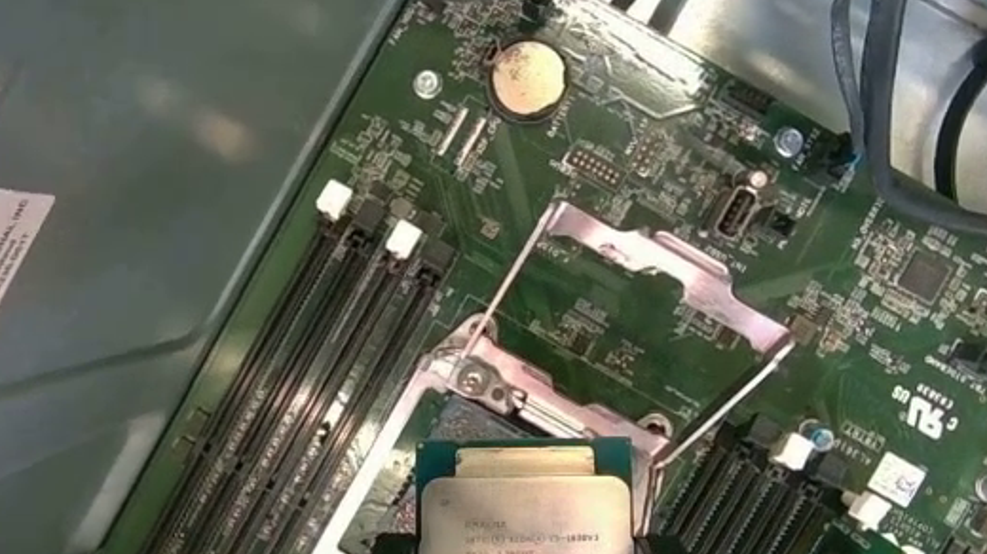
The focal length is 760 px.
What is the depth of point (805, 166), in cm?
20.8
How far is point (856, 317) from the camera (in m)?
0.209
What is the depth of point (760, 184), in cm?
19.7
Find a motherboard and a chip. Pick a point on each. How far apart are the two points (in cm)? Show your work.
Motherboard: at (830, 353), depth: about 20.9 cm
Chip: at (923, 277), depth: about 20.8 cm
Difference across the image: about 3.3 cm
Depth difference = 20.9 - 20.8 = 0.1 cm
Straight-line distance = sqrt(difference across the image^2 + depth difference^2) = sqrt(3.3^2 + 0.1^2) = 3.3 cm
